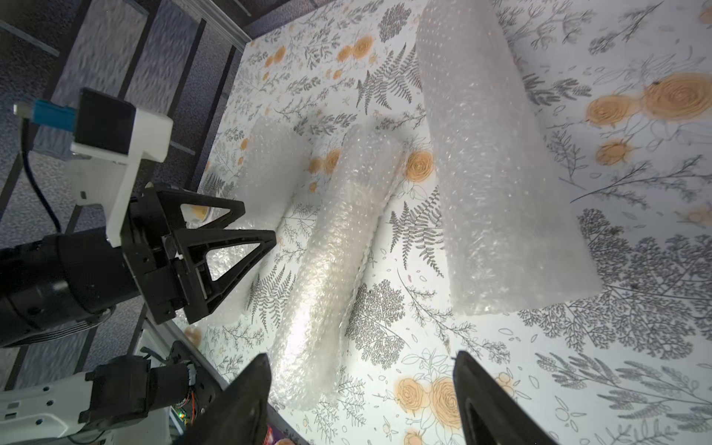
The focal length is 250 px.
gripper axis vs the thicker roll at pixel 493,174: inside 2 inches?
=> no
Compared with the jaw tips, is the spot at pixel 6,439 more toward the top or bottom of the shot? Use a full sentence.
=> The spot at pixel 6,439 is closer to the bottom edge than the jaw tips.
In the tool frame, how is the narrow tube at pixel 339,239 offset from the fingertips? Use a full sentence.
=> The fingertips will meet the narrow tube at pixel 339,239 after a gripper-frame move of 1.0 inches to the left, 2.1 inches down and 7.2 inches forward.
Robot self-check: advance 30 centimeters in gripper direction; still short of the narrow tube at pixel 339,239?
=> no
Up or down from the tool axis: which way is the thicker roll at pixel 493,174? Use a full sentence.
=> In the end effector's frame, pointing straight at the thicker roll at pixel 493,174 requires the gripper to move up.
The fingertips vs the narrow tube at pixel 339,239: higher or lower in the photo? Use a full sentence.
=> The fingertips are lower in the photo.
